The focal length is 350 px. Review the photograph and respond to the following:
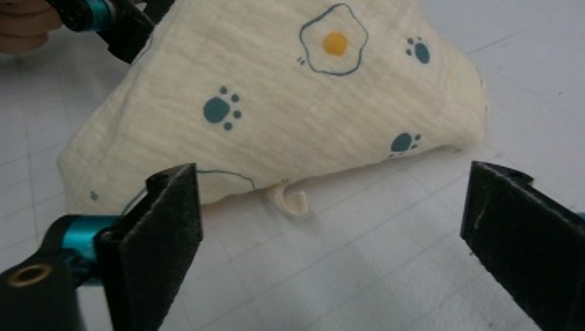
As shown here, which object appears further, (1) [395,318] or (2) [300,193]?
(2) [300,193]

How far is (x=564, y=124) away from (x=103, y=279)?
0.760ft

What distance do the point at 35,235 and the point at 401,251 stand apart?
0.17m

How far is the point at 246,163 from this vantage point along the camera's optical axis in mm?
150

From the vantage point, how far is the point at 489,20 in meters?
0.27

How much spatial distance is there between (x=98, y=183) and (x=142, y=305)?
0.09m

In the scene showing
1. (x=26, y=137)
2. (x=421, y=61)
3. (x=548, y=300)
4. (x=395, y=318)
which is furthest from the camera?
(x=26, y=137)

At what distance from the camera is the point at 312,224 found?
161 millimetres

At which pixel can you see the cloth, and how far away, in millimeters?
(276, 97), 144 millimeters

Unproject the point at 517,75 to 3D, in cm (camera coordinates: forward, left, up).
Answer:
(22.3, -14.2, 5.7)

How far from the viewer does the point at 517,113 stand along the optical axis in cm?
20.1

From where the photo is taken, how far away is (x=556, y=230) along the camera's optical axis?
0.230 feet

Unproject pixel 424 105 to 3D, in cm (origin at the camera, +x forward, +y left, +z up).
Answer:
(16.0, -6.0, 2.7)

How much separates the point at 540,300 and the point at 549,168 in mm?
130

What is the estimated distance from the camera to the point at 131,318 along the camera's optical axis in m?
0.07

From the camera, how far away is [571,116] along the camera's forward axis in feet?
0.65

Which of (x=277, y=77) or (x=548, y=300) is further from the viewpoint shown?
(x=277, y=77)

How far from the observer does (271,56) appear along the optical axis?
141 millimetres
